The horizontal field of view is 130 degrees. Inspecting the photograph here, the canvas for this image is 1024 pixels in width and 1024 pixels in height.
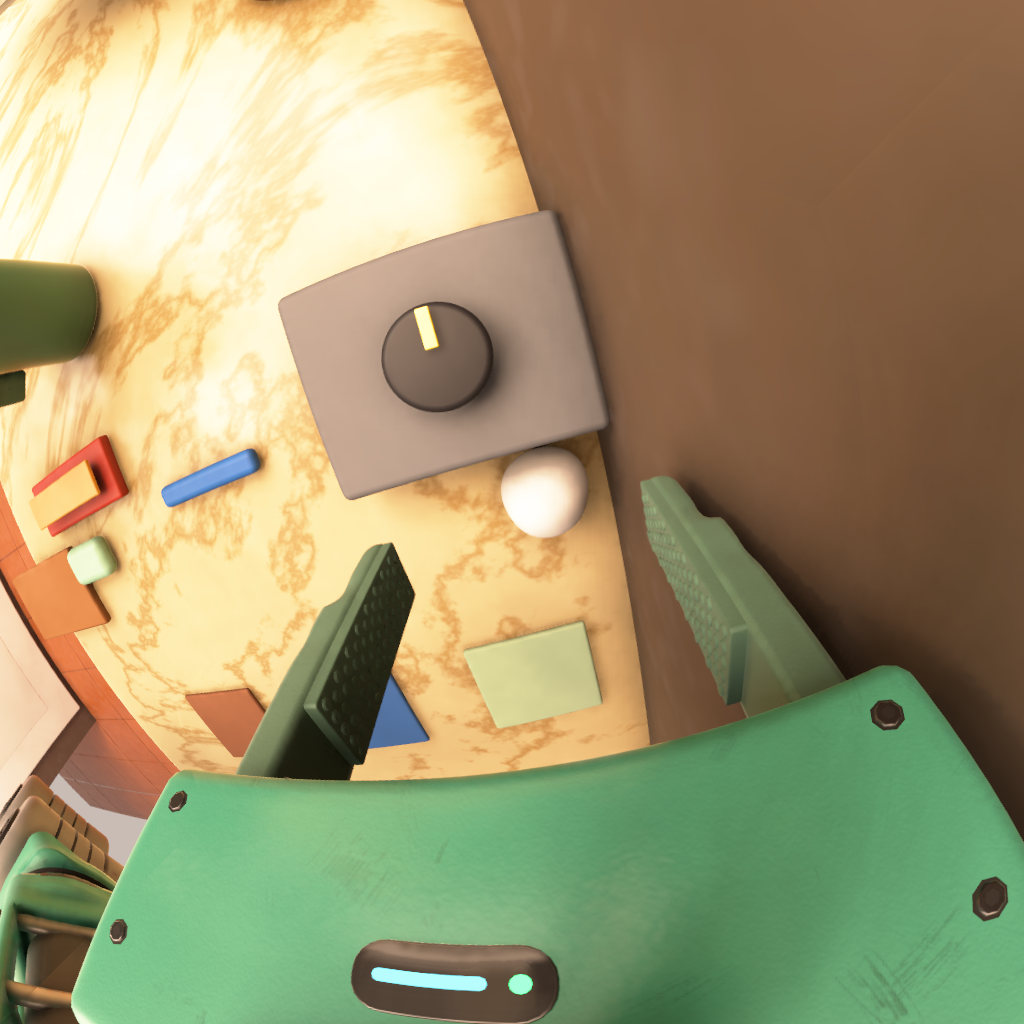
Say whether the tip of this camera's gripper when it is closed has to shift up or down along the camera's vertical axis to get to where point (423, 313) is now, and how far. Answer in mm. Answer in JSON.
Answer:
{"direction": "up", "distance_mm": 88}

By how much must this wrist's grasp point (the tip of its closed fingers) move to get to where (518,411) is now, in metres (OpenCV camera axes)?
(0.000, -0.054, 0.060)

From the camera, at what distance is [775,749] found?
3.6 centimetres

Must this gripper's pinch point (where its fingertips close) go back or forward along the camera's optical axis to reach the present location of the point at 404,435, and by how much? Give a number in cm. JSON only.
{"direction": "forward", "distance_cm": 6.2}

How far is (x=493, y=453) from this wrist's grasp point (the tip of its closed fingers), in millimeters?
77

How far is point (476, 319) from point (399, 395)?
0.149 feet

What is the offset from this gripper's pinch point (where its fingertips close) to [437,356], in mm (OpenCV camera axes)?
(-34, -72, 32)

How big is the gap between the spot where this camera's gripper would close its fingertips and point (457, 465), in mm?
81

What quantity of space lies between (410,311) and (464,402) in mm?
45

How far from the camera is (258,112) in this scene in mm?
171

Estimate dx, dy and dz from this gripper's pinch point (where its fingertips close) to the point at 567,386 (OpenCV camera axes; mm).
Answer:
(23, -66, 57)

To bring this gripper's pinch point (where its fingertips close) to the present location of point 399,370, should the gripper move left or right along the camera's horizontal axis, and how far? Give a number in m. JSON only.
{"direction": "left", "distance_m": 0.050}

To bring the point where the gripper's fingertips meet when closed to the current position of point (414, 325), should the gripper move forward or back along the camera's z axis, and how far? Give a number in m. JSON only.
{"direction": "forward", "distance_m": 0.027}

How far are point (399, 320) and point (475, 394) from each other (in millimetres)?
45

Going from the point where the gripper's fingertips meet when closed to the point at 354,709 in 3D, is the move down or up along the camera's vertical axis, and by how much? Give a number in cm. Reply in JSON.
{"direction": "down", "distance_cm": 3.8}

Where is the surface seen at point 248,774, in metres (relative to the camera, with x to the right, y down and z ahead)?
(-0.049, 0.048, 0.064)

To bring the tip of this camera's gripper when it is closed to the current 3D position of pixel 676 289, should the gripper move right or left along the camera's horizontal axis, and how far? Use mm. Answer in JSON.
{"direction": "right", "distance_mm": 36}

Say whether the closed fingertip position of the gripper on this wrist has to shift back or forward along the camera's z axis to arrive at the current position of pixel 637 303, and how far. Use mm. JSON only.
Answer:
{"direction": "back", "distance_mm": 22}

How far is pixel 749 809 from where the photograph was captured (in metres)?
0.03

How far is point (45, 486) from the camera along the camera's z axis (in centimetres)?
23.6
